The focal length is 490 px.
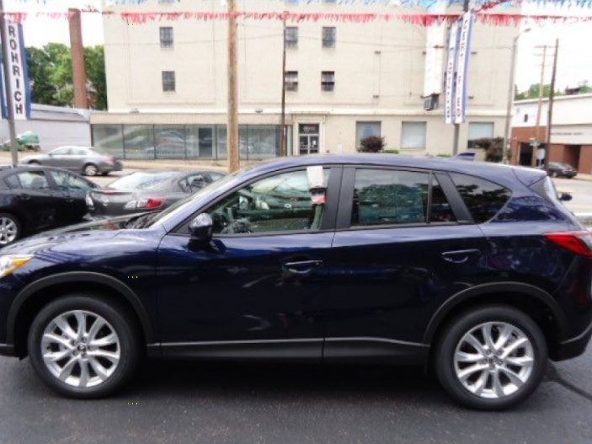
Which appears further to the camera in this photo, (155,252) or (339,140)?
(339,140)

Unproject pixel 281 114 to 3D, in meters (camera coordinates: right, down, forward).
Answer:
(-1.00, -7.50, 34.39)

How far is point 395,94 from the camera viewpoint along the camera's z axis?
36.0m

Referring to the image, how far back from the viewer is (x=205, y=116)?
115ft

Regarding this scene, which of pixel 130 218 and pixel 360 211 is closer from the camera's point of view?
pixel 360 211

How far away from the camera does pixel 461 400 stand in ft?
10.6

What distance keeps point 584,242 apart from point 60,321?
11.6 ft

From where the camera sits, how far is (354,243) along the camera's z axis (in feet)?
10.5

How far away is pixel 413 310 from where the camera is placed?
319 cm

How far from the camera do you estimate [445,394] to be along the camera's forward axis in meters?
3.47

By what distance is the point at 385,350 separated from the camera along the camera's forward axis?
3.23 m

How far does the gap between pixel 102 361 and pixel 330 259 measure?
1.72m

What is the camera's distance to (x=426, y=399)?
3.40 metres

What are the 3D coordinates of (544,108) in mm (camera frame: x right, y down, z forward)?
(25102, -11473, 49845)

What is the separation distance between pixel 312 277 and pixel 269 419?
950 mm

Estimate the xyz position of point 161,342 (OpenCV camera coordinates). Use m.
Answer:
(-0.90, 0.81, 3.27)

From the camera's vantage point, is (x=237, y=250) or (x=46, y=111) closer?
(x=237, y=250)

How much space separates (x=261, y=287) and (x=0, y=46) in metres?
11.9

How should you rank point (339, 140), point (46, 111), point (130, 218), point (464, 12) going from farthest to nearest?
1. point (46, 111)
2. point (339, 140)
3. point (464, 12)
4. point (130, 218)

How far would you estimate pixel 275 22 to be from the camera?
34170mm

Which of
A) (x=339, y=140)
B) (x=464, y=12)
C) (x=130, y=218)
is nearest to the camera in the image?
(x=130, y=218)

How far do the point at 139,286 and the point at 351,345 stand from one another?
1448 millimetres

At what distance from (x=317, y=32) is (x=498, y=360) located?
34.9 meters
